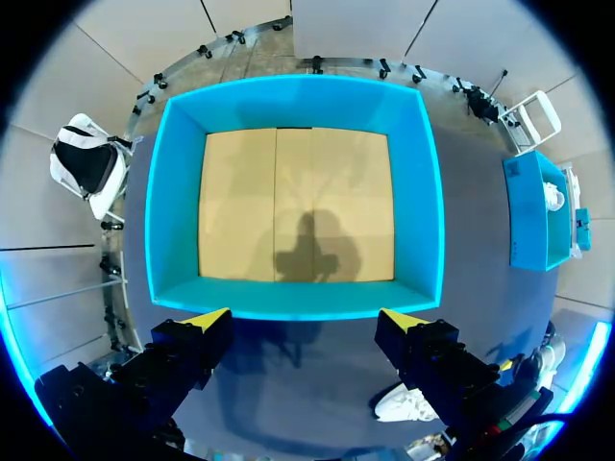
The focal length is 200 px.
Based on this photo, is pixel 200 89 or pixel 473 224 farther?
pixel 473 224

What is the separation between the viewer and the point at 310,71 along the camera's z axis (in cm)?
110.4

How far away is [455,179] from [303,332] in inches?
17.65

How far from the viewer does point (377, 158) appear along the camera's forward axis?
33.8 cm

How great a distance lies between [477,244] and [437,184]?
28.5 cm

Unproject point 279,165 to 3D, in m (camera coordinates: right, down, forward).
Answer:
(-0.047, -0.121, 0.338)

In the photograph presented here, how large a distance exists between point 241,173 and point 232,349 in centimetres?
34.0

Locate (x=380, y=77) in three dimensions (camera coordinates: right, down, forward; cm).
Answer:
(56.0, -119.5, 111.6)

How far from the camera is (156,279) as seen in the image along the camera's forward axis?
21.1cm

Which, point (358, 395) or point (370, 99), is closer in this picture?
point (370, 99)

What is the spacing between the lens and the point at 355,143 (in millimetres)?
337

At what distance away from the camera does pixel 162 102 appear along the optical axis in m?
1.11

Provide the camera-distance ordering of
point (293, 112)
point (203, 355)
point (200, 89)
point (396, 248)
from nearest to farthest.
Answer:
point (203, 355) < point (200, 89) < point (293, 112) < point (396, 248)

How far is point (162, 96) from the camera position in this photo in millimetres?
1118

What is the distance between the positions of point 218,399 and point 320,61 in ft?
6.22

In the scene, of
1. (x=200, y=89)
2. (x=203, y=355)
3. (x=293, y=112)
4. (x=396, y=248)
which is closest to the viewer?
(x=203, y=355)

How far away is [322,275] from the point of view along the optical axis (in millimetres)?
338

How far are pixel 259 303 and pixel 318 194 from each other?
0.20 meters

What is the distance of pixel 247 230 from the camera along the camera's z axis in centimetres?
33.8

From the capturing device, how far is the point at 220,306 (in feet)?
0.69

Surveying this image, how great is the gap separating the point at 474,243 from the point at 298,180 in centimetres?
41.2

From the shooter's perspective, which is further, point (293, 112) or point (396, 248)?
point (396, 248)

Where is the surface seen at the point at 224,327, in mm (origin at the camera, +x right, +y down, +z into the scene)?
(-41, 47, 89)
